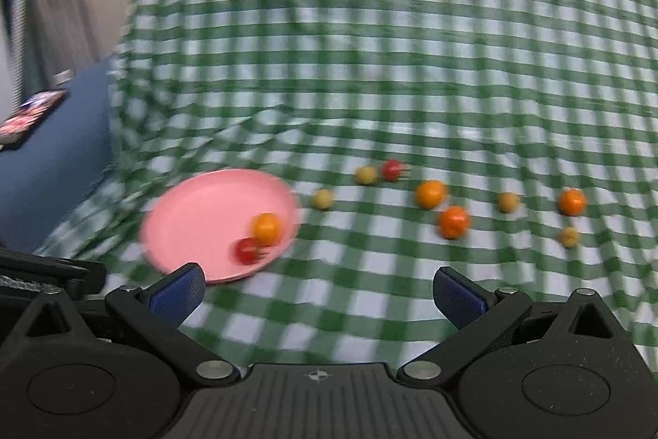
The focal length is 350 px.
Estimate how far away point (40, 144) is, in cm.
37.5
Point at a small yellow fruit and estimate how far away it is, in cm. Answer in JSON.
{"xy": [366, 174], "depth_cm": 49.0}
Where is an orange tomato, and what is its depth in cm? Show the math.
Position in the image: (455, 221)
Endpoints: (441, 234), (465, 210)
Size in pixels = √((465 − 441)² + (234 − 210)²) = 34 px
Actual size ≈ 4.0 cm
Distance = focal length × actual size / size in pixels = 350 × 4.0 / 34 = 41.2 cm
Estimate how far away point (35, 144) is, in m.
0.368
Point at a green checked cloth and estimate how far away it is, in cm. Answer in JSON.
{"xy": [494, 50], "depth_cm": 57.7}
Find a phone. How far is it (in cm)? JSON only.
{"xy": [26, 123], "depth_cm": 37.0}
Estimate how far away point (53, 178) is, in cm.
38.4
